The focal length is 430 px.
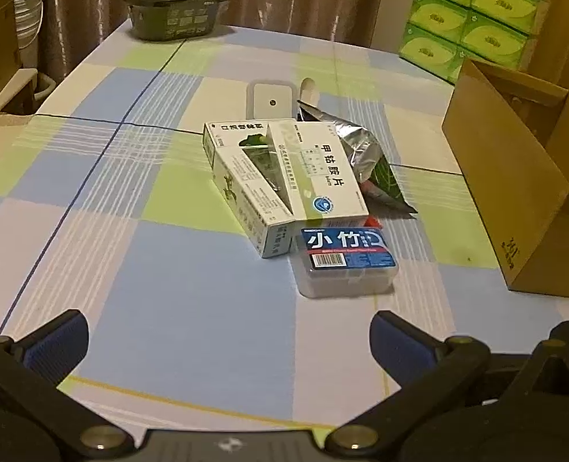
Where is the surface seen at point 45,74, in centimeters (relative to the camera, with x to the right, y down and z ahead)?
(-97.8, -64.8, 149.9)

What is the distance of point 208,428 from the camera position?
0.24 meters

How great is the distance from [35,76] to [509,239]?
1521mm

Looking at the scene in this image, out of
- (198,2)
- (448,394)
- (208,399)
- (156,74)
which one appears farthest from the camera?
(198,2)

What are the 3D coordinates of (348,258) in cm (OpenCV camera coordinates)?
(5.1, 2.2, 33.9)

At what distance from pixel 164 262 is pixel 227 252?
0.06 meters

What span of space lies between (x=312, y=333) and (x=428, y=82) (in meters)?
0.63

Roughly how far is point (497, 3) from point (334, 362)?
703mm

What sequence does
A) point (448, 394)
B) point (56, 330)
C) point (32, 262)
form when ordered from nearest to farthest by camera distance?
point (448, 394) < point (56, 330) < point (32, 262)

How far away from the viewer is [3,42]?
105.9 centimetres

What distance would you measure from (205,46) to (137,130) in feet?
1.02

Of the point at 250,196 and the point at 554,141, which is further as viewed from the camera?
the point at 554,141

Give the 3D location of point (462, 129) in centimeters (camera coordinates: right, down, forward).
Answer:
(24.7, -13.4, 54.4)

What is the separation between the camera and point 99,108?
1.660 ft

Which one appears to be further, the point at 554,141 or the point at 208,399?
the point at 554,141

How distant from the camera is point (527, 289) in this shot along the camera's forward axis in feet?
1.26

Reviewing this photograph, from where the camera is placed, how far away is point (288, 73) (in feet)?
2.21

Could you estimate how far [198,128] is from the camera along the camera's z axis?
19.96 inches

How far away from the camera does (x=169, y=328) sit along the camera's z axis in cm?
29.6

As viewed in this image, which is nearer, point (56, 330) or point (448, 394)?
point (448, 394)

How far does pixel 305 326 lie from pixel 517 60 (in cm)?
65.7

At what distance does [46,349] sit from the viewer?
3.94 inches

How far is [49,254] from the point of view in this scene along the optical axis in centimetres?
32.1
